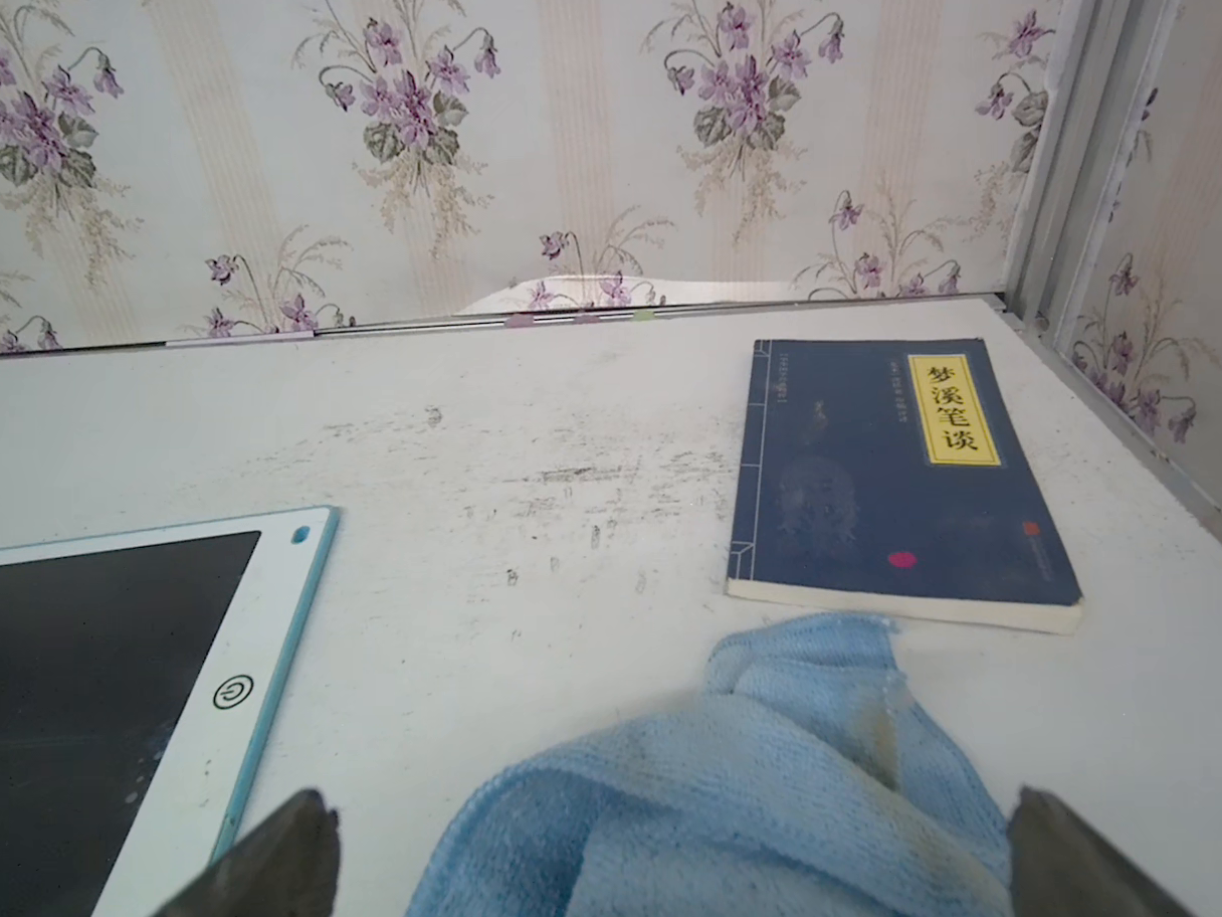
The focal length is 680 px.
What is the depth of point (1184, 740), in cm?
21.7
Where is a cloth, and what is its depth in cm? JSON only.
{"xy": [730, 846], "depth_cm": 15.2}
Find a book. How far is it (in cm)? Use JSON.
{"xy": [900, 469], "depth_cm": 31.0}
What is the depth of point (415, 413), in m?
0.38
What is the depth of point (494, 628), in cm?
25.9
